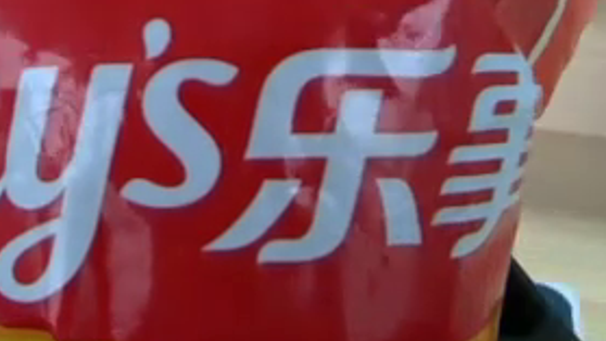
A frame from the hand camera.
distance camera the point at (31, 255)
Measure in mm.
61 mm

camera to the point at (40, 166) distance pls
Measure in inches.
2.3 in

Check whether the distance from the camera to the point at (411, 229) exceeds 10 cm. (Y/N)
N

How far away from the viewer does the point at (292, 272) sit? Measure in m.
0.062 m

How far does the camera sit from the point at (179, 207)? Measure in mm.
59 mm

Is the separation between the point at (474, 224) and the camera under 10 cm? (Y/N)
Y

